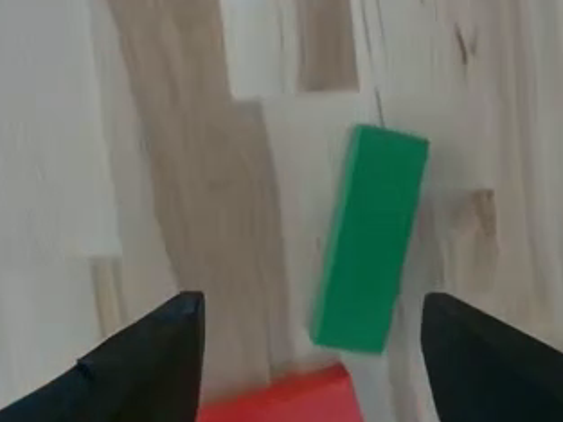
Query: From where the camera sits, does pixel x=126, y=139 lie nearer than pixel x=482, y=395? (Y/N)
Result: N
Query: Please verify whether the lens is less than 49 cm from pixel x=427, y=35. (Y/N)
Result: Y
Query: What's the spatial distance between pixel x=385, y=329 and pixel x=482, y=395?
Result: 11.2 cm
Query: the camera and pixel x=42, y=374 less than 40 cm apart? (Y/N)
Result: Y
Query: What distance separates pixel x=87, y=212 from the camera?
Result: 20.1 cm
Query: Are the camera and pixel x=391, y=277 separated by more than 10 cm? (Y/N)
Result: Y
